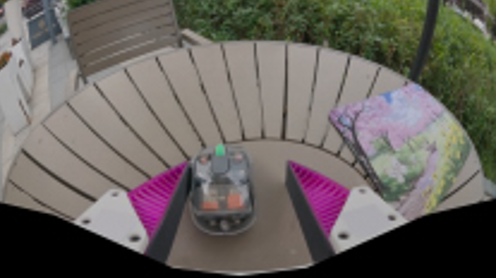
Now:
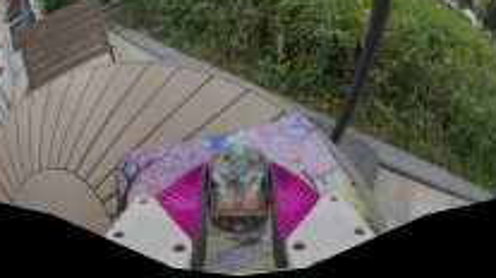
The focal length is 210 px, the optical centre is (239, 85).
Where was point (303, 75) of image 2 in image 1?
hidden
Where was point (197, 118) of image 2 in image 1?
[364, 83]
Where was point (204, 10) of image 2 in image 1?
[248, 15]
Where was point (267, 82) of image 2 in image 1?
hidden
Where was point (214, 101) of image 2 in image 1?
[366, 73]
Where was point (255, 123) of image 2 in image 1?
[398, 87]
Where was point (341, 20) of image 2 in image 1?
[381, 28]
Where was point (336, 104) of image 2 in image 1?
hidden
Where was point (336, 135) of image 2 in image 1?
hidden
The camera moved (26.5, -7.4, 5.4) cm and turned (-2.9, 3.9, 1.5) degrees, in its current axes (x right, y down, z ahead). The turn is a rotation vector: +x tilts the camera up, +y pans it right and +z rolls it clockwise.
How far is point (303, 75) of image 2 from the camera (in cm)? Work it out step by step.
Match in image 1: hidden, so can't triangulate
Depth by eye ≈ 144.5 cm
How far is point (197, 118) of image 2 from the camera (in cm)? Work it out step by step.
Match in image 1: (364, 83)
Lens distortion: too large to triangulate
Depth by eye ≈ 29.5 cm
